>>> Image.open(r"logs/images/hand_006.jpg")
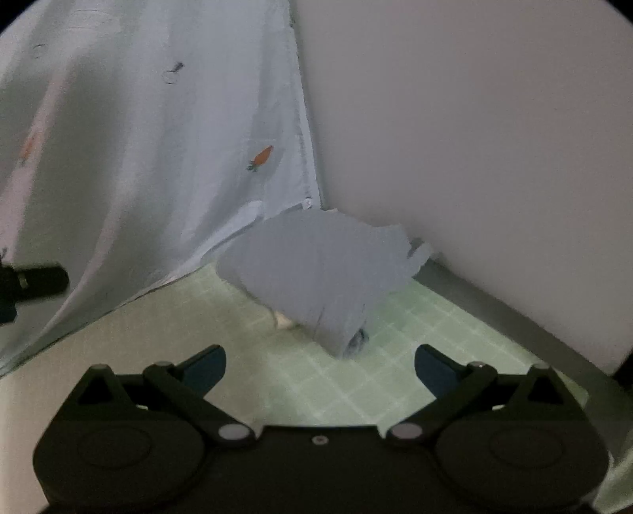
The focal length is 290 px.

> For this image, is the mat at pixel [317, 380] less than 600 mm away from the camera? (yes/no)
yes
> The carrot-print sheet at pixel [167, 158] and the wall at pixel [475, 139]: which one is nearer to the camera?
the wall
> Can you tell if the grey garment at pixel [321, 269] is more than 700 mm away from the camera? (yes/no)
no
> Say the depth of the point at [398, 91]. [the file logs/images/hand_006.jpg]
357 mm
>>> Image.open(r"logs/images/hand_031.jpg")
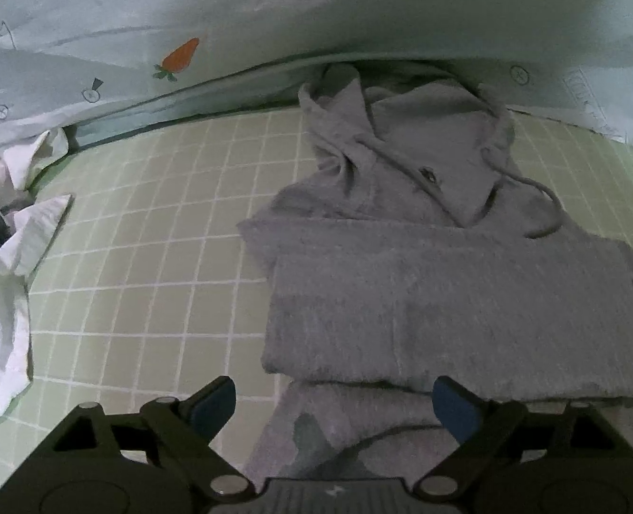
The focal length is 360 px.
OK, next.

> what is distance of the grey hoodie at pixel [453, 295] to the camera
224 mm
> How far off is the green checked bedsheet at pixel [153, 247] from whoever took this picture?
309 mm
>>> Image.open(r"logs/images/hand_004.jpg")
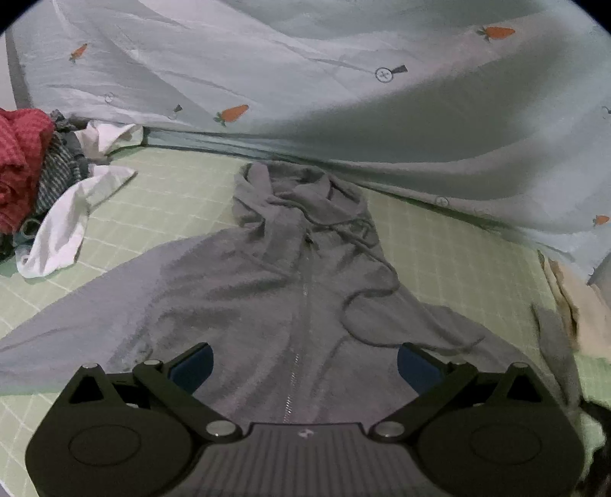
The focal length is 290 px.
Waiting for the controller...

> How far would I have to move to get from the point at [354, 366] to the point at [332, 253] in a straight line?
150 mm
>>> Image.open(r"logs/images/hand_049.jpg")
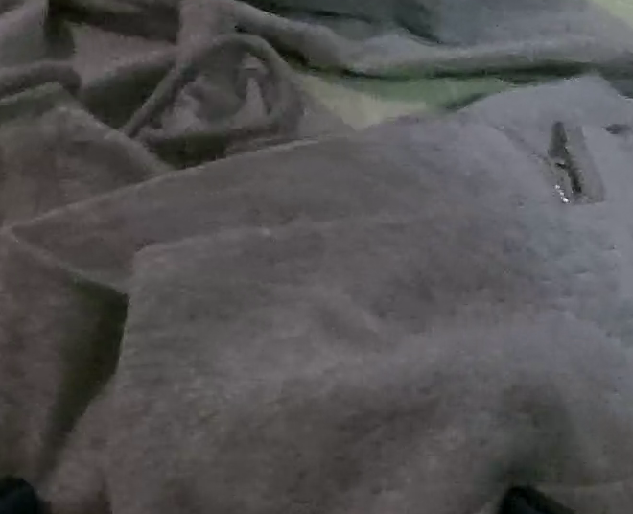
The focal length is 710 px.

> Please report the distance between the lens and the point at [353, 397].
118 mm
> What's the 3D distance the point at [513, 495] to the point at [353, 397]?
32 mm
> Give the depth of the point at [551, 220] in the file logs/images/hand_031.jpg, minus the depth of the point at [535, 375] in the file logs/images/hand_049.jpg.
123 mm
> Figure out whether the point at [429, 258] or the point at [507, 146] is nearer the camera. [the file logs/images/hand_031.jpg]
the point at [429, 258]
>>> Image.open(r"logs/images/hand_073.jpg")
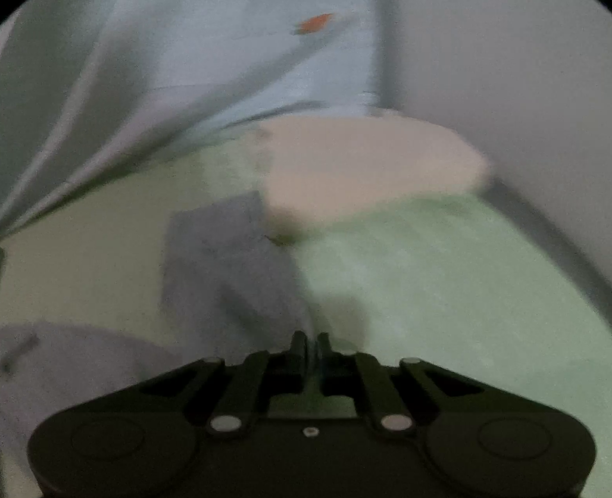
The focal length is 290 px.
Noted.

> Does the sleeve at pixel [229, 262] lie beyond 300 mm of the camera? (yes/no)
no
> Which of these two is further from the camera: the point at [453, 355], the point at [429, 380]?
the point at [453, 355]
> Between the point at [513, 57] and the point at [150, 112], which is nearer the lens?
the point at [513, 57]
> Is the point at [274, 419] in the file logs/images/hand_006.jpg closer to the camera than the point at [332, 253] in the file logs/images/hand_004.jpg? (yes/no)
yes
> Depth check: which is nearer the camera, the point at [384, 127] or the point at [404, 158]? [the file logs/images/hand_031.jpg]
the point at [404, 158]
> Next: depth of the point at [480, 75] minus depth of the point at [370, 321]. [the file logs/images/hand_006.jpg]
-160 mm
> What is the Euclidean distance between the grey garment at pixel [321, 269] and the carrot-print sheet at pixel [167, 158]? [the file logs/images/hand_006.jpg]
356 mm
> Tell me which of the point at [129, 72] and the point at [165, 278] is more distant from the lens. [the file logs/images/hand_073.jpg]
the point at [129, 72]
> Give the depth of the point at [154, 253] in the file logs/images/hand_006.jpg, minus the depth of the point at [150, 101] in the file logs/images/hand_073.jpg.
171 mm
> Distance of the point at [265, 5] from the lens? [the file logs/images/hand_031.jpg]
285 mm
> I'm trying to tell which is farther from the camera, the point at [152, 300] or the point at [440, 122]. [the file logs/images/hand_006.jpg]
the point at [152, 300]
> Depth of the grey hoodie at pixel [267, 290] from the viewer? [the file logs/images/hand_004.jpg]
313 mm
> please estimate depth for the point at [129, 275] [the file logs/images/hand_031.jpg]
294 mm
